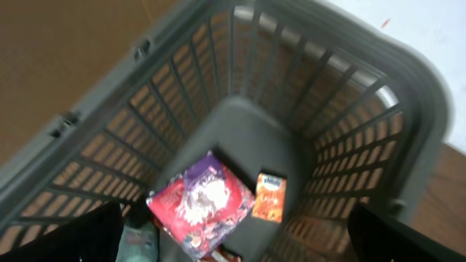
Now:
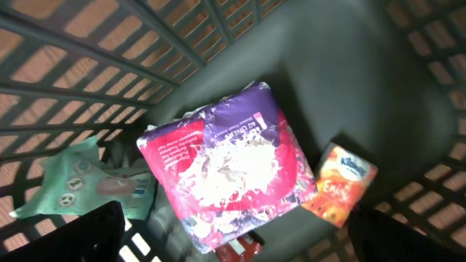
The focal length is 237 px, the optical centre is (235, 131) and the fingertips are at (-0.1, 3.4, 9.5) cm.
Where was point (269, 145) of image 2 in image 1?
[220, 181]
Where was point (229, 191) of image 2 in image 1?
[206, 212]
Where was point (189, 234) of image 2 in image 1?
[189, 248]
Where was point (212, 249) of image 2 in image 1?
[205, 252]
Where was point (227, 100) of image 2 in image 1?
[192, 165]
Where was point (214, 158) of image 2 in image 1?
[192, 195]
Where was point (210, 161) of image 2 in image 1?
[190, 197]
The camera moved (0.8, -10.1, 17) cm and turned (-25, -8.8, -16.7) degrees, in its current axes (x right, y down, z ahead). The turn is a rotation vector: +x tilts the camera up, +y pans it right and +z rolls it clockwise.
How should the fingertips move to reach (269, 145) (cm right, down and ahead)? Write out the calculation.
Same point in image 1: (220, 181)
Lens distortion: small
With the camera's turn undone = (220, 181) rotated by (25, 8.8, 16.7) degrees = (258, 76)
Shift in y = 76 - 145 = -69 px
Pixels from centre = 76 - 131 = -55 px
Depth = (focal length * move down - pixels from centre * move ahead) / shift = (237 * (-10.1) - (-55) * 17) / (-69) = (-2393.7 - (-935)) / (-69) = -1458.7 / (-69) = 21.1 cm
Right of the camera = (x - centre x) * depth / focal length = (269 - 235) * 21.1 / 237 = 3.0 cm
Down from the camera = (y - centre y) * depth / focal length = (145 - 131) * 21.1 / 237 = 1.2 cm
From the fingertips = (right, down, depth) - fingertips = (3.0, 1.2, 21.1) - (-0.1, 3.4, 9.5) = (3.1, -2.2, 11.6) cm
Is that point where the fingertips would close? no
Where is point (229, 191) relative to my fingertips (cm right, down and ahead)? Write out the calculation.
Same point in image 1: (206, 212)
Lens distortion: small
With the camera's turn undone = (206, 212) rotated by (25, 8.8, 16.7) degrees = (237, 101)
Shift in y = 101 - 191 = -90 px
Pixels from centre = 101 - 131 = -30 px
Depth = (focal length * move down - pixels from centre * move ahead) / shift = (237 * (-10.1) - (-30) * 17) / (-90) = (-2393.7 - (-510)) / (-90) = -1883.7 / (-90) = 20.9 cm
Right of the camera = (x - centre x) * depth / focal length = (229 - 235) * 20.9 / 237 = -0.5 cm
Down from the camera = (y - centre y) * depth / focal length = (191 - 131) * 20.9 / 237 = 5.3 cm
From the fingertips = (right, down, depth) - fingertips = (-0.5, 5.3, 20.9) - (-0.1, 3.4, 9.5) = (-0.4, 1.9, 11.4) cm
Is that point where the fingertips would close? no
